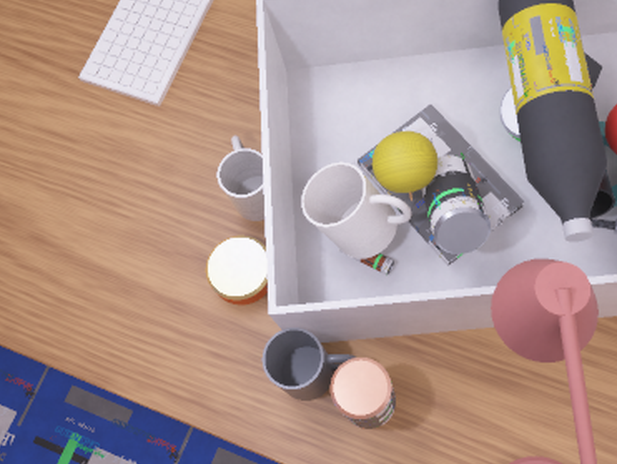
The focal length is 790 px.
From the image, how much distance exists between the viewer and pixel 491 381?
937mm

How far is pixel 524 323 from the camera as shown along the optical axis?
602 mm

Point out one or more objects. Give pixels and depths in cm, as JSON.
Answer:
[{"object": "can", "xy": [238, 270], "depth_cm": 99.4}, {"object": "mug", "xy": [300, 363], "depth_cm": 97.5}]

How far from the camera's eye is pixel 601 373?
0.92 metres

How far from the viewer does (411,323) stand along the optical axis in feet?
2.99

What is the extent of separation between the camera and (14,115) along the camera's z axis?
1160mm

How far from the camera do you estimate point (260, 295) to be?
998 mm

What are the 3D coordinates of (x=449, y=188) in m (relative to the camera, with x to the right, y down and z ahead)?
(0.165, -0.050, 0.902)

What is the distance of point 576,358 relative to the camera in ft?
1.84

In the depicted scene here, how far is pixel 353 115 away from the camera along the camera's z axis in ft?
3.53
